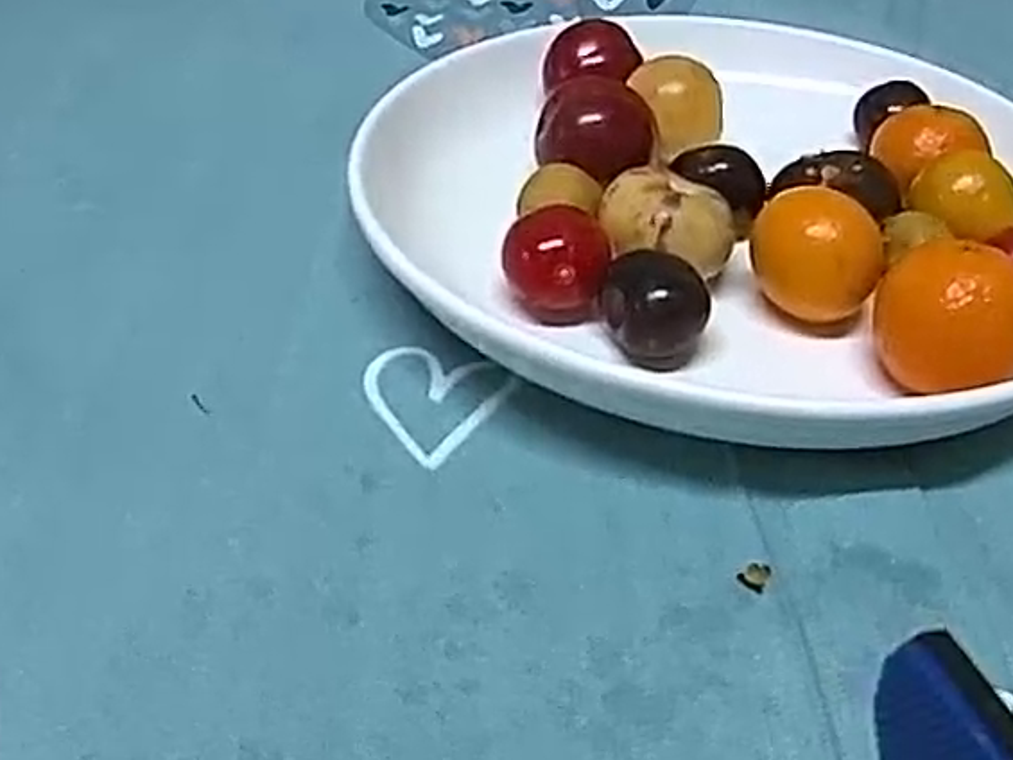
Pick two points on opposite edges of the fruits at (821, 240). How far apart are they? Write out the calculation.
True size ≈ 3.9 cm
Edges: (784, 316), (844, 195)
Size in the image = √((844 - 784)² + (316 - 195)²) = 135 px
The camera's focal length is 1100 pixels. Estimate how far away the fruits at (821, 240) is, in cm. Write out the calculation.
Distance from the camera = focal length × true size / size in the image = 1100 × 3.9 / 135 = 31.8 cm
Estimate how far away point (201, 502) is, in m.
0.264
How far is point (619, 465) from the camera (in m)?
0.272
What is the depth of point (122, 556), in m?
0.249
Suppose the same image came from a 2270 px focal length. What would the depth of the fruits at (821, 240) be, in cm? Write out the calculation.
Distance from the camera = focal length × true size / size in the image = 2270 × 3.9 / 135 = 65.6 cm
